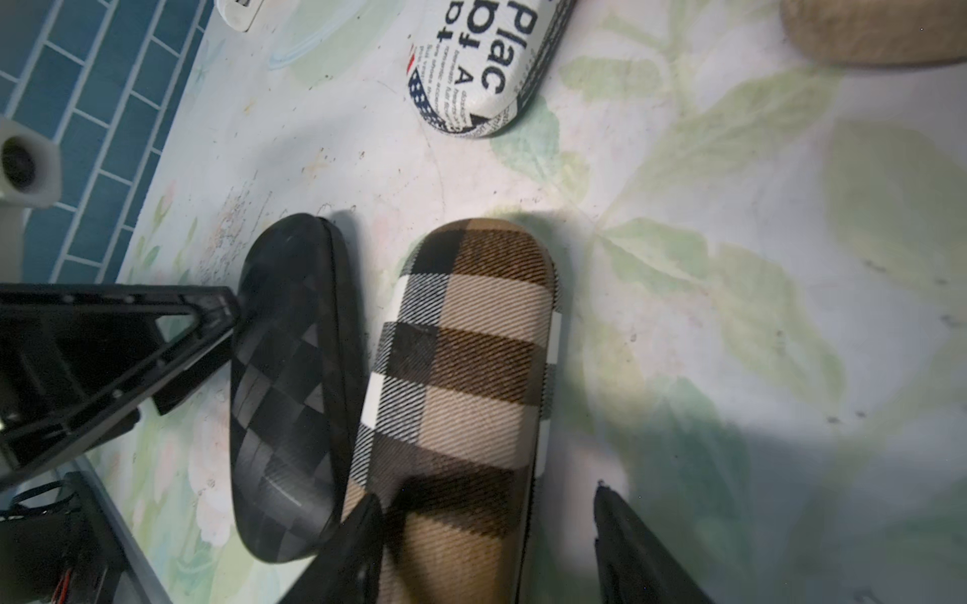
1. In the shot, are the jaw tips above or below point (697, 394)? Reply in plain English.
In the shot, the jaw tips are below point (697, 394).
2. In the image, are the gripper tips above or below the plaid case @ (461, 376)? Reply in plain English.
The gripper tips appear below the plaid case @ (461, 376) in the image.
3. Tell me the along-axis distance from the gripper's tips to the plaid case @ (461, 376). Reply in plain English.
The forward distance from the fingertips along the gripper's pointing direction to the plaid case @ (461, 376) is 0.021 meters.
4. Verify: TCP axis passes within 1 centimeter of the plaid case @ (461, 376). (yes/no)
no
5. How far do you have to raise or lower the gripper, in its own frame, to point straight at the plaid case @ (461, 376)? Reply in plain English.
The TCP, moving up or down in the tool frame to center on the plaid case @ (461, 376), needs to go 0.025 meters up.
